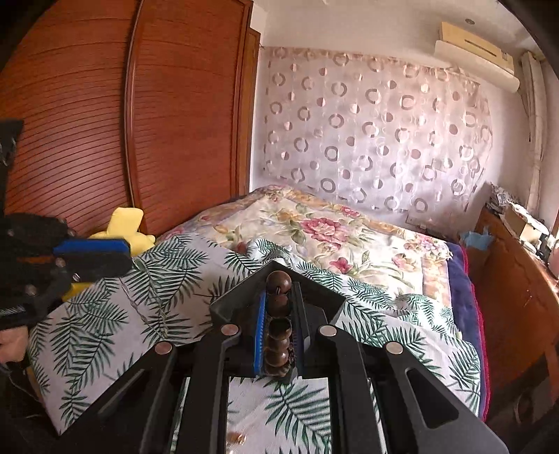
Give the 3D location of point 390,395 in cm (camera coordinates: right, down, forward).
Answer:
(3.6, 5.2, 4.9)

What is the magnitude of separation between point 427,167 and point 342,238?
4.043 ft

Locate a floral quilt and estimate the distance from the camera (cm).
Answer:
(326, 232), 110.9 cm

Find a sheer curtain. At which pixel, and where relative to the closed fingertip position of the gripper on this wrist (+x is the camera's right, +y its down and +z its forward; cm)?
(367, 139), offset (79.2, -89.7, 154.4)

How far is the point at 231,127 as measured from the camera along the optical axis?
1.18 meters

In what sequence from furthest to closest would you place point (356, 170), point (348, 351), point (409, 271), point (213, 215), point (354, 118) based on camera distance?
1. point (356, 170)
2. point (354, 118)
3. point (213, 215)
4. point (409, 271)
5. point (348, 351)

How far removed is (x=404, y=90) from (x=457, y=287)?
5.264 feet

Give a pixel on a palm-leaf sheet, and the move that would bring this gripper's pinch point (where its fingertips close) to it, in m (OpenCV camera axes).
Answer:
[104,314], offset (-0.289, 0.094, 0.121)

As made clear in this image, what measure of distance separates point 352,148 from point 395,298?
4.959ft

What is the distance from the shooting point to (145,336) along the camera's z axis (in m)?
0.24

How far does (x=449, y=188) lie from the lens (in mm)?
1438

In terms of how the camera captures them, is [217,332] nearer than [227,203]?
Yes

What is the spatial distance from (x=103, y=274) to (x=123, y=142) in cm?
87.2

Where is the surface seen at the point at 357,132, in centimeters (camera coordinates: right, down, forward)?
(70.6, -92.5, 168.9)

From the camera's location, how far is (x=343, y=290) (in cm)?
72.9

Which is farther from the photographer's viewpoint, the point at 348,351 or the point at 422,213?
the point at 422,213

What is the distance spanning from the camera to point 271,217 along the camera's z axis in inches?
45.92

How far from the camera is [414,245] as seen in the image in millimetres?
1055

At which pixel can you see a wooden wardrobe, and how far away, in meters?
(139, 122), 0.657 meters

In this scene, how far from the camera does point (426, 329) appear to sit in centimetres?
27.0

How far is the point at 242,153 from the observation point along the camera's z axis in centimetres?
134.3
